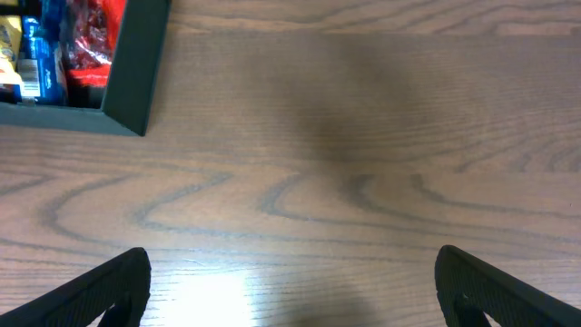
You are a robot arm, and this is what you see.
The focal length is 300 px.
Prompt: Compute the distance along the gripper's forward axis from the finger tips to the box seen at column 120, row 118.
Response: 20.2 centimeters

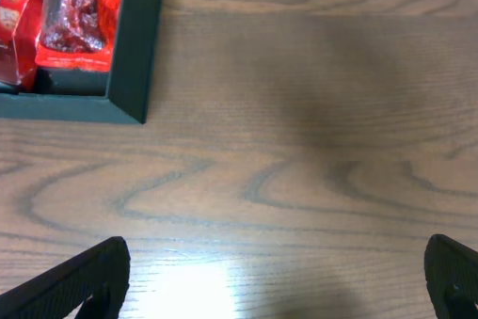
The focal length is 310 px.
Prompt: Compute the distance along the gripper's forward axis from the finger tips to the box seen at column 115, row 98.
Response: 18.8 centimeters

